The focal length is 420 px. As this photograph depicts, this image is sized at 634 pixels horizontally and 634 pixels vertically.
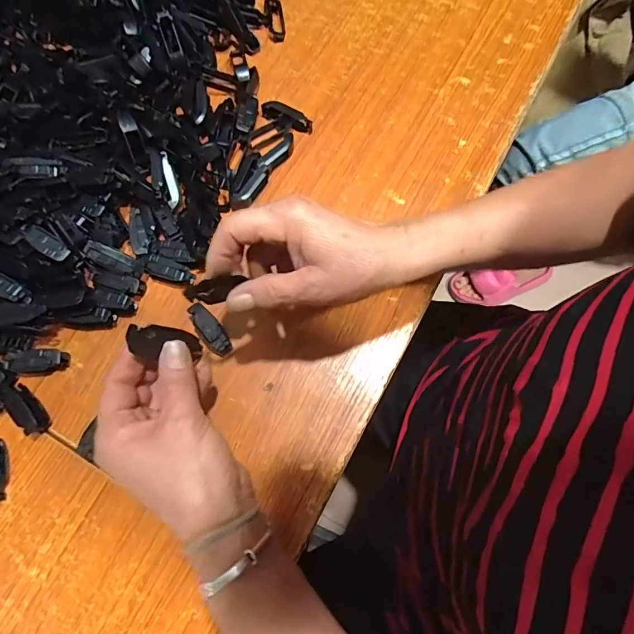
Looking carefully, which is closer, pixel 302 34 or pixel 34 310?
pixel 34 310

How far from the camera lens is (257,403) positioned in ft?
1.148

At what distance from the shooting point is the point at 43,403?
35.7 centimetres

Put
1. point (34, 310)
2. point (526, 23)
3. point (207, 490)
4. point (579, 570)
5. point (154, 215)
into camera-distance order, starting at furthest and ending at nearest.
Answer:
point (526, 23), point (154, 215), point (34, 310), point (207, 490), point (579, 570)

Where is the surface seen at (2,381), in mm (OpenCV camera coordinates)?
(-261, 54, 348)

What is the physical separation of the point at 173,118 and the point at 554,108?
733mm

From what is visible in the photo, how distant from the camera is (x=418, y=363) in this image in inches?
19.16

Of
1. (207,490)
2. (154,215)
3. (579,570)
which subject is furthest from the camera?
(154,215)

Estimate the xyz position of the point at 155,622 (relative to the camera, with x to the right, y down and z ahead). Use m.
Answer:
(-0.119, 0.226, 0.310)

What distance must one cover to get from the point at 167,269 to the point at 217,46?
269mm

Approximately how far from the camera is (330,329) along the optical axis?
0.377 m

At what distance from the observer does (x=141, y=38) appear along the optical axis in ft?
1.399

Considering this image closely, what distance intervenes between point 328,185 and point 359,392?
0.201 meters

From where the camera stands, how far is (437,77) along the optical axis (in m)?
0.436

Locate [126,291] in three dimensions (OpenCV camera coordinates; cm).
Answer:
(-16.9, -2.3, 37.2)

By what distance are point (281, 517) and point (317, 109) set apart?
0.386 meters

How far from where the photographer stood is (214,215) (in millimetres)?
388

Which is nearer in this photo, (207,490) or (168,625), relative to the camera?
(207,490)

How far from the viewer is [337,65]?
1.472 ft

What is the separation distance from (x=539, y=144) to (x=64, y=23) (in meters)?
0.620

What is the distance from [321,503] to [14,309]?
0.287 meters

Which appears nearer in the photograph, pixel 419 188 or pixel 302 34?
pixel 419 188

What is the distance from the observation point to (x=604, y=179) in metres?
0.299
